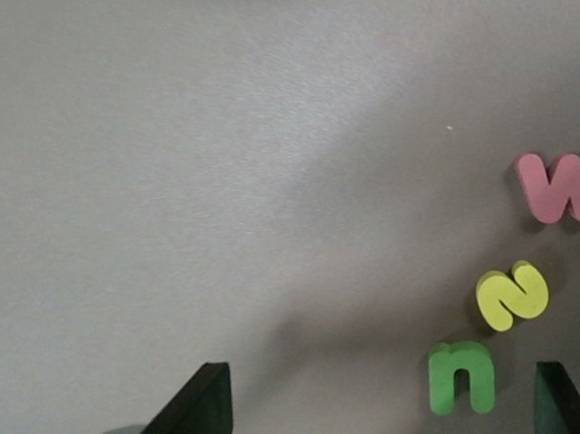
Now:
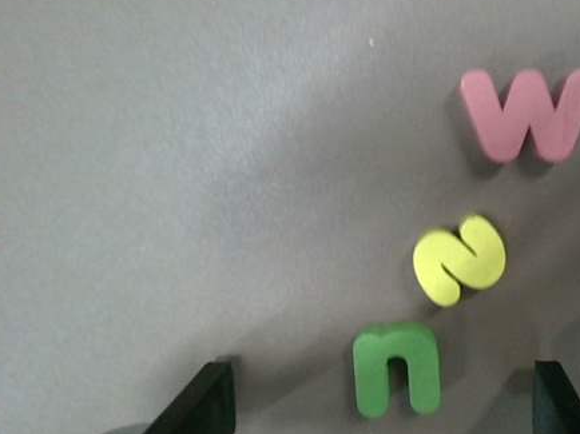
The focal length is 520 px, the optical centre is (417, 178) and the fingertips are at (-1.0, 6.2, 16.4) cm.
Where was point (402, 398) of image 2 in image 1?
[465, 401]
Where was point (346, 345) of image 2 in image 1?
[423, 358]
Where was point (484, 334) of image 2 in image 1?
[528, 353]
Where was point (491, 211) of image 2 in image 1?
[537, 260]
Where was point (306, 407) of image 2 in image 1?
[391, 406]
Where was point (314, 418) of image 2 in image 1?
[397, 414]
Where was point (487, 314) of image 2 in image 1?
[531, 338]
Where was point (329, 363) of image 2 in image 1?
[410, 373]
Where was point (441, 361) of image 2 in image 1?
[496, 373]
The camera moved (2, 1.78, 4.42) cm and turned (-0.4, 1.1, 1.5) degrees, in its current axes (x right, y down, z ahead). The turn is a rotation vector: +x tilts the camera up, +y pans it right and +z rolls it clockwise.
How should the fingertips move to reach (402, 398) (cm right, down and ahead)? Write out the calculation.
Same point in image 1: (465, 401)
Lens distortion: small
Corrected for the turn = (465, 401) rotated by (0.4, -1.1, -1.5) degrees = (461, 395)
Shift in x = 461 − 402 = 59 px
Pixels from centre = 461 − 417 = 44 px
Depth = (focal length × move right − pixels from centre × move ahead) / shift = (520 × 2 − 44 × 4.42) / 59 = (1040 − 194.48) / 59 = 845.52 / 59 = 14.3 cm
Right of the camera = (x − centre x) × depth / focal length = (402 − 417) × 14.3 / 520 = -0.4 cm
Down from the camera = (y − centre y) × depth / focal length = (398 − 178) × 14.3 / 520 = 6.0 cm
Offset = (right, down, depth) − fingertips = (-0.4, 6.0, 14.3) − (-1.0, 6.2, 16.4) = (0.6, -0.2, -2.1) cm
Between the fingers? yes
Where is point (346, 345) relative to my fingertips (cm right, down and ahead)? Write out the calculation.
Same point in image 1: (423, 358)
Lens distortion: small
Corrected for the turn = (423, 358) rotated by (0.4, -1.1, -1.5) degrees = (418, 354)
Shift in x = 418 − 346 = 72 px
Pixels from centre = 418 − 417 = 1 px
Depth = (focal length × move right − pixels from centre × move ahead) / shift = (520 × 2 − 1 × 4.42) / 72 = (1040 − 4.42) / 72 = 1035.58 / 72 = 14.4 cm
Right of the camera = (x − centre x) × depth / focal length = (346 − 417) × 14.4 / 520 = -2.0 cm
Down from the camera = (y − centre y) × depth / focal length = (345 − 178) × 14.4 / 520 = 4.6 cm
Offset = (right, down, depth) − fingertips = (-2.0, 4.6, 14.4) − (-1.0, 6.2, 16.4) = (-1.0, -1.6, -2.0) cm
Between the fingers? maybe
